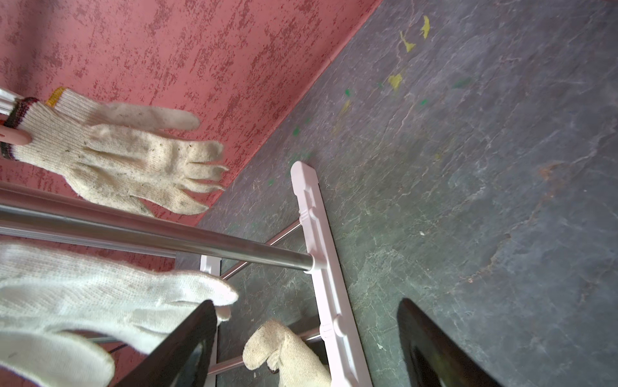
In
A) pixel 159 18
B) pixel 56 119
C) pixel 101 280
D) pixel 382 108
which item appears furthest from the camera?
pixel 159 18

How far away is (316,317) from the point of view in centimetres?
34.1

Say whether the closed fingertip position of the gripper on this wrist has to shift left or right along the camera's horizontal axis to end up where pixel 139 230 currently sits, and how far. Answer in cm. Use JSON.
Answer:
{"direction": "left", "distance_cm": 13.4}

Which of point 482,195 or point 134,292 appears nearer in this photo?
point 134,292

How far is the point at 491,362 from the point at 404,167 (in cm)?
21.7

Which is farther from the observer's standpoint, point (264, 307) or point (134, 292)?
point (264, 307)

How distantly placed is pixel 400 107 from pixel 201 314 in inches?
14.79

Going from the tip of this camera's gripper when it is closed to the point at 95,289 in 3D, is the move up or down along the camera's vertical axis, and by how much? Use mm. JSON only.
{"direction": "down", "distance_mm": 24}

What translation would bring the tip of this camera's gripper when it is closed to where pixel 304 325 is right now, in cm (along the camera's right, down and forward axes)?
(-0.3, 15.6, 25.8)

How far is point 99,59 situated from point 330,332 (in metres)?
0.63

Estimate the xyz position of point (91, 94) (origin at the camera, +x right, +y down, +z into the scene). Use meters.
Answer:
(-0.470, -0.192, 0.474)

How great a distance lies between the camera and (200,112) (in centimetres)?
56.3

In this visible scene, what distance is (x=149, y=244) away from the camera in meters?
0.18

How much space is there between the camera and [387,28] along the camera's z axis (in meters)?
0.43

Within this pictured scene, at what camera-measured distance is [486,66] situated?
283 millimetres

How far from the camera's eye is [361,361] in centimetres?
26.5

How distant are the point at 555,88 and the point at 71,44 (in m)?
0.75

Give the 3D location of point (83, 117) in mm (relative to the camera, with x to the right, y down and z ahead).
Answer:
(-219, -66, 213)

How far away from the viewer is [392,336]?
262mm

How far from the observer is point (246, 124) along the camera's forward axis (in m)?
0.62

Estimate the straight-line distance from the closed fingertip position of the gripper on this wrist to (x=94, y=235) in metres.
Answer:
0.17

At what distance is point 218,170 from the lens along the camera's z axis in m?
0.29

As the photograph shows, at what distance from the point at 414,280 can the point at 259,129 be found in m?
0.54

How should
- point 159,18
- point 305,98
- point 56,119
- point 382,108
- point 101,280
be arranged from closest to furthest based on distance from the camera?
point 101,280, point 56,119, point 382,108, point 159,18, point 305,98

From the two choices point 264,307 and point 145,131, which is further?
point 264,307

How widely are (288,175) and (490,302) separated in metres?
0.40

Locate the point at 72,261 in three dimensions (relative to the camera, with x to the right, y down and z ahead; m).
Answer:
(-0.179, 0.052, 0.166)
